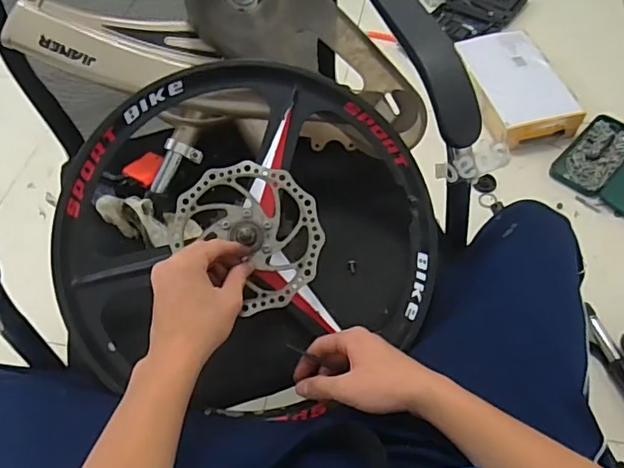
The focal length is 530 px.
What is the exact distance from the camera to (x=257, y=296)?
528 millimetres

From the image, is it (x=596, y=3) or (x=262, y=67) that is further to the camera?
(x=596, y=3)

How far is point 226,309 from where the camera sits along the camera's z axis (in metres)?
0.468

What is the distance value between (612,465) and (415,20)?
772 mm

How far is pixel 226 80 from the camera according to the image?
1.981 feet

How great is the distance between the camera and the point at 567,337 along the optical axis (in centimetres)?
55.0

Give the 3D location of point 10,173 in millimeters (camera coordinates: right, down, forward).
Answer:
(-784, -157, 1374)

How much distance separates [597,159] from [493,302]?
862mm

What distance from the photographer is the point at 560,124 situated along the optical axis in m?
1.273

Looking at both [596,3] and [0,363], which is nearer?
[0,363]

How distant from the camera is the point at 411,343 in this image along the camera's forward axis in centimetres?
56.6

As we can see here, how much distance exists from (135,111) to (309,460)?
0.411m

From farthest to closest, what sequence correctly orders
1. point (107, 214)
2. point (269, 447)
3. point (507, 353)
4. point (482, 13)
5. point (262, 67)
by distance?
point (482, 13) > point (107, 214) > point (262, 67) > point (507, 353) > point (269, 447)

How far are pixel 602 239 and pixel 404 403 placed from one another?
0.896 meters

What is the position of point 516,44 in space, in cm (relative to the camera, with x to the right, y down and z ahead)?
(53.9, -50.0, 139.1)

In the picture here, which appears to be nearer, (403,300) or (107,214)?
(403,300)

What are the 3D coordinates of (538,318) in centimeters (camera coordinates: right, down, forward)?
(23.9, 8.9, 55.7)

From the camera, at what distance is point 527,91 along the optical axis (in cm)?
134.5

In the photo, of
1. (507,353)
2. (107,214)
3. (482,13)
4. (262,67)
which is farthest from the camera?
(482,13)

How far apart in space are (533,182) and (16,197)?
51.91 inches

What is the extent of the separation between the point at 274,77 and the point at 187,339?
327mm

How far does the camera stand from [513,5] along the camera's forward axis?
1.583m

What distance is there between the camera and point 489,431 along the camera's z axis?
40.0 cm
